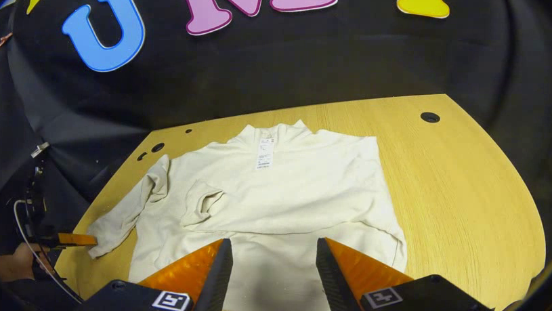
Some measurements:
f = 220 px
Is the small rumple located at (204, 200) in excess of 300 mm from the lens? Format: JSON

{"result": true}

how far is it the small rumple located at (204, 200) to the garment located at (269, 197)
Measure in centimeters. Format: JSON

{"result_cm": 12.6}

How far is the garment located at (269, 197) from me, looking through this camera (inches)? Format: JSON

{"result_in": 15.2}

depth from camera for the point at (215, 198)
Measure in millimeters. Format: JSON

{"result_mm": 403}

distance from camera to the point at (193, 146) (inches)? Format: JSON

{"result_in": 24.6}

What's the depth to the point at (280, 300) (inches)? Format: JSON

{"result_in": 8.3}

